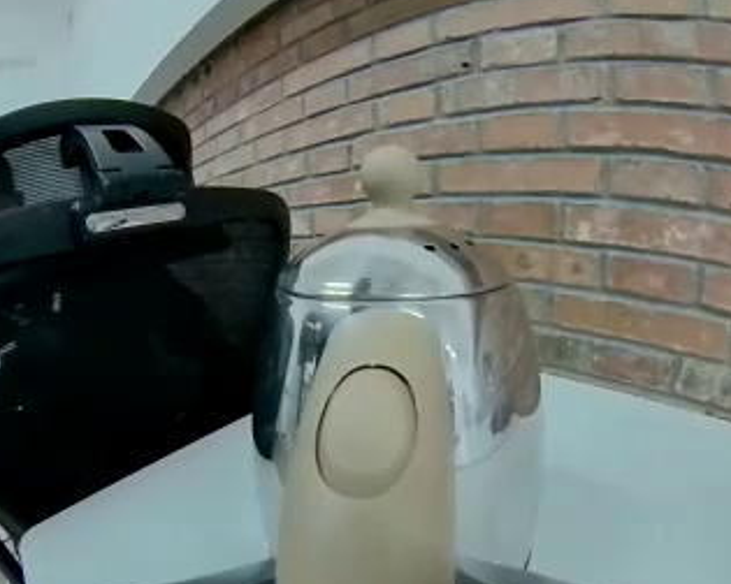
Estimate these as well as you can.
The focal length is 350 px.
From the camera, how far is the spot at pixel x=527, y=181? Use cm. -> 45.8 cm
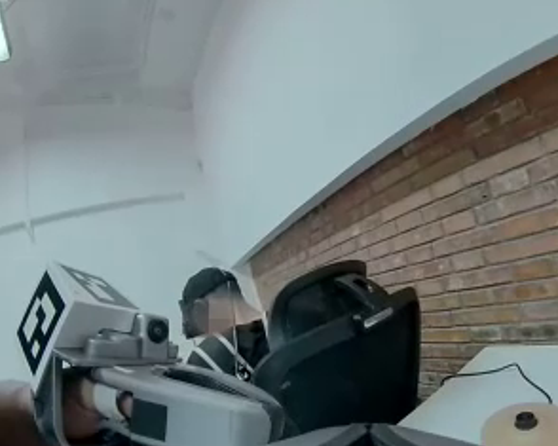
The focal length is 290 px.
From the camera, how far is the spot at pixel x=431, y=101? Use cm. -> 65.4 cm
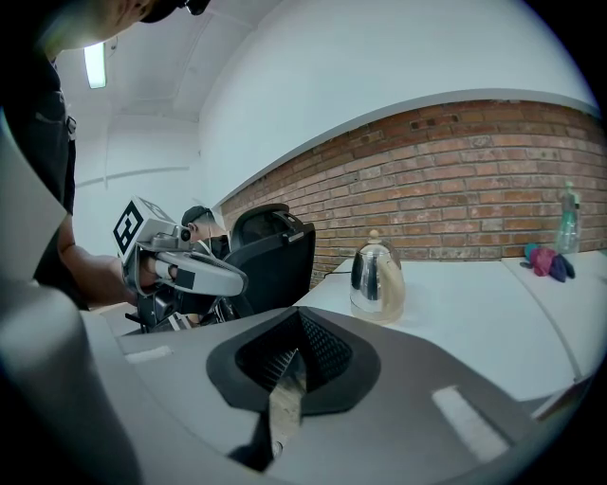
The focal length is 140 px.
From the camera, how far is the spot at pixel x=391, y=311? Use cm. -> 31.6 cm
